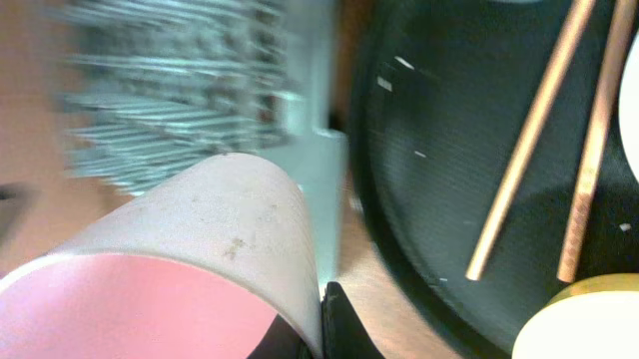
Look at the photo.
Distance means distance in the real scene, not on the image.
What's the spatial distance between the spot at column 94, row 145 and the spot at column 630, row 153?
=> 65.3 cm
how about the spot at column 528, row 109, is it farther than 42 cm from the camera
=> no
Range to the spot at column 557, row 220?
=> 19.8 cm
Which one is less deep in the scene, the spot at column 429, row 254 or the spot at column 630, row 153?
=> the spot at column 630, row 153
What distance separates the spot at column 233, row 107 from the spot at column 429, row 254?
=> 25.2 cm
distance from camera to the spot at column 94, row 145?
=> 54.0 cm
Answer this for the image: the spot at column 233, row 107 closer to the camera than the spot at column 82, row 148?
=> yes
